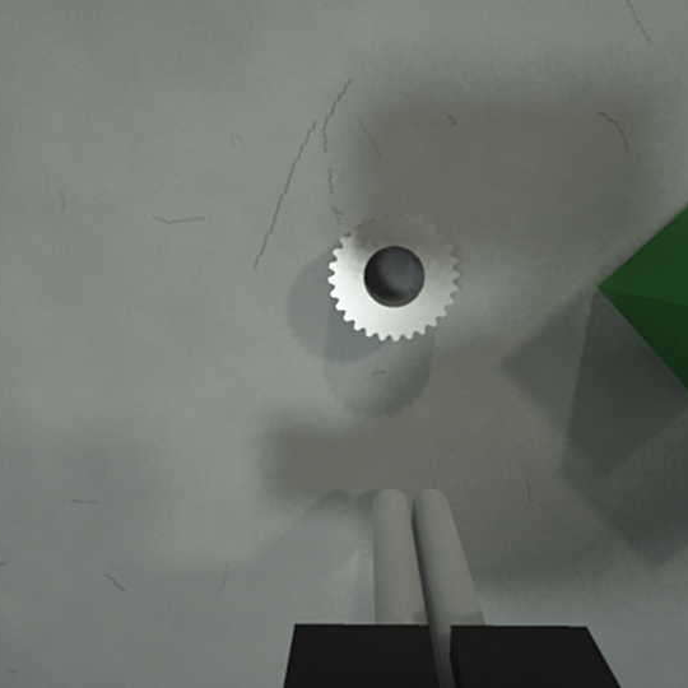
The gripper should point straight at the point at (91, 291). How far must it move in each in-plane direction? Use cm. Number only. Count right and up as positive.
[-8, 5]
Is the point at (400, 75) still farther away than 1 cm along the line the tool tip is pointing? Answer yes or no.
Yes.
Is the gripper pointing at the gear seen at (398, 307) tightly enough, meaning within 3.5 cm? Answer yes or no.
No.
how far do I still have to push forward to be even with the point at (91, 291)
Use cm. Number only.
2
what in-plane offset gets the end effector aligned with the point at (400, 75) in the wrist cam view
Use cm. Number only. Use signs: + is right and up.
[0, 9]
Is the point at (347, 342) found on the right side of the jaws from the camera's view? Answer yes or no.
No.
